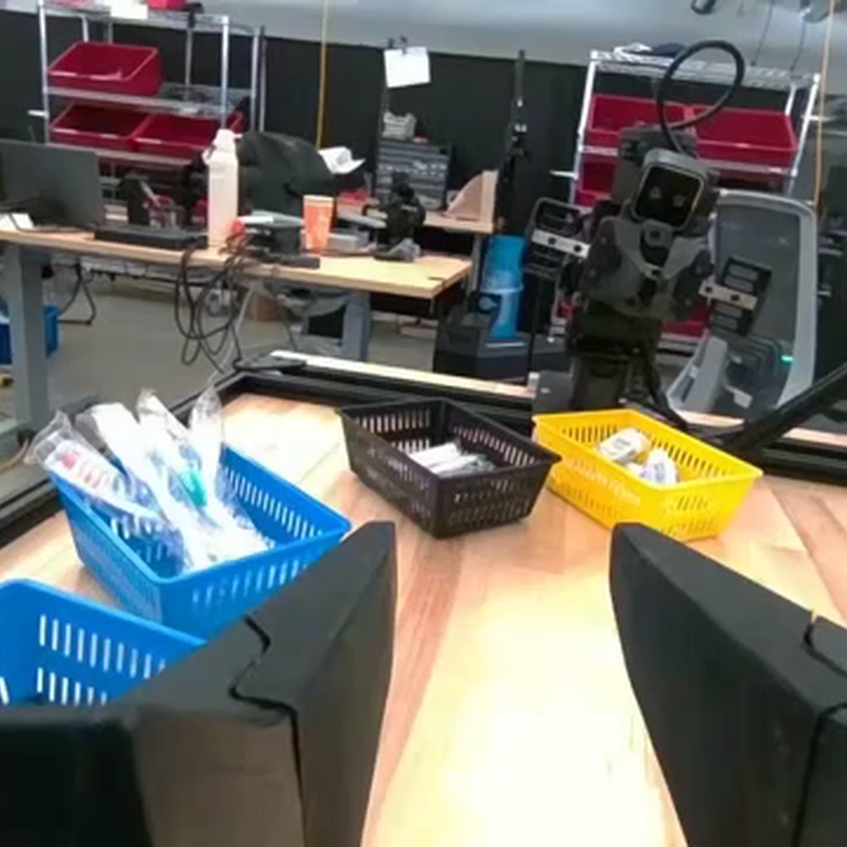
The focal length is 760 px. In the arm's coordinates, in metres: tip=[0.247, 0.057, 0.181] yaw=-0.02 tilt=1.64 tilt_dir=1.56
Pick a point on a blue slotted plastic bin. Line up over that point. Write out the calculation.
Blue slotted plastic bin: at (27, 648)
Going straight down, the gripper lands: below the picture
Gap right in the picture ≈ -0.176 m
Gap up in the picture ≈ 0.192 m
Picture right, in the arm's axes = (cos(yaw), sin(yaw)) = (cos(-0.02), sin(-0.02)) = (1.000, -0.020)
Picture up, in the arm's axes = (-sin(yaw), cos(yaw)) = (0.020, 1.000)
Move = gap right × picture right + gap up × picture up = -0.176 × (1.000, -0.020) + 0.192 × (0.020, 1.000) = (-0.172, 0.196) m
Goal = tip + move = (0.247, 0.057) + (-0.172, 0.196) = (0.075, 0.253) m
Length of the move = √((-0.172)² + 0.196²) = 0.261 m
Already lined up (within 0.02 m)? 0.261 ≥ 0.02, so no
